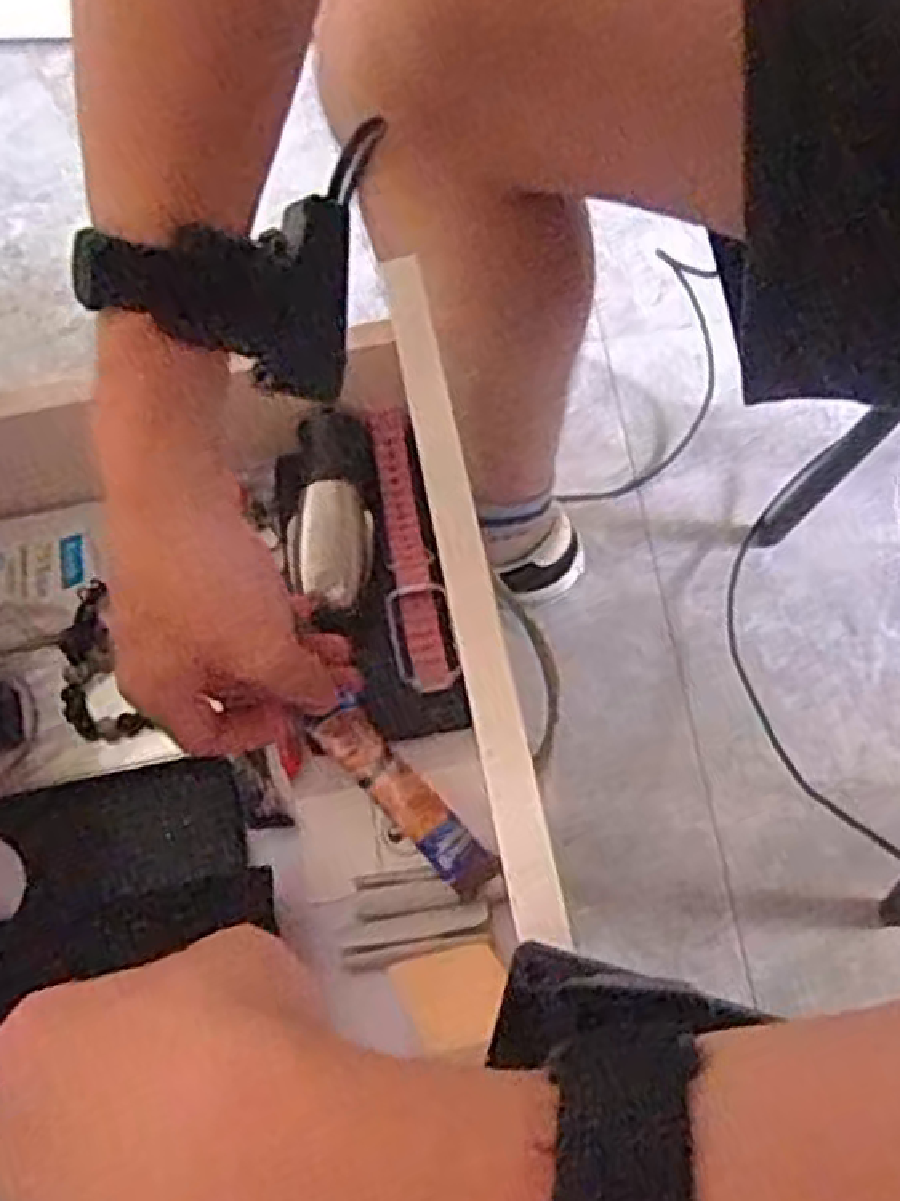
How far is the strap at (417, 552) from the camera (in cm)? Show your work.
Opposite edges: (378, 411), (434, 694)
Real size ≈ 14.2 cm
Size in the image = √((434 − 378)² + (694 − 411)²) = 288 px
Focal length ≈ 1060 px
Distance from the camera = focal length × real size ÷ size in the image = 1060 × 14.2 ÷ 288 = 52.3 cm
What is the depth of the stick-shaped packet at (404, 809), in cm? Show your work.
Opposite edges: (326, 713), (486, 890)
Real size ≈ 10.2 cm
Size in the image = √((486 − 326)² + (890 − 713)²) = 239 px
Distance from the camera = focal length × real size ÷ size in the image = 1060 × 10.2 ÷ 239 = 45.2 cm
